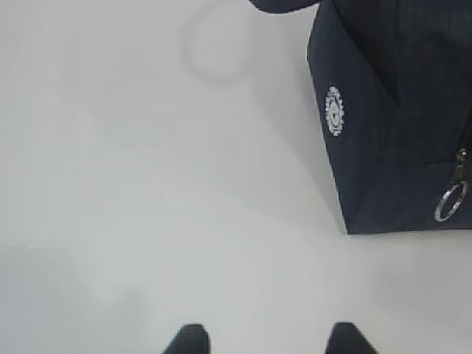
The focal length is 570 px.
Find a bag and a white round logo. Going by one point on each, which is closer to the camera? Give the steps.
Bag: at (445, 53), depth ≈ 29.6 cm
White round logo: at (333, 103), depth ≈ 40.2 cm
Comparison: 29.6 < 40.2
Closer to the camera: bag
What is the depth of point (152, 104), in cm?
51.4
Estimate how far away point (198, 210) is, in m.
0.441
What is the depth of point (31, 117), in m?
0.510
